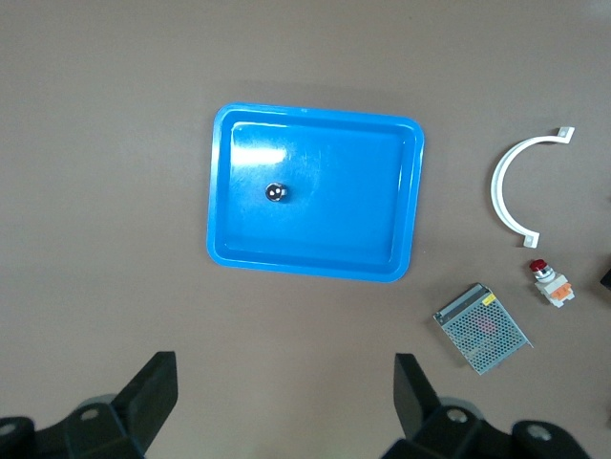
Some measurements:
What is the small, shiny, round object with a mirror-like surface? A metal ball
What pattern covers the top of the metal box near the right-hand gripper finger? It is covered with a grid of small perforated holes.
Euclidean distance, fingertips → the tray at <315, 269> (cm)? roughly 44.7 cm
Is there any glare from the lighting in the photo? Yes, a bright white reflection shows on the upper left part of the blue tray.
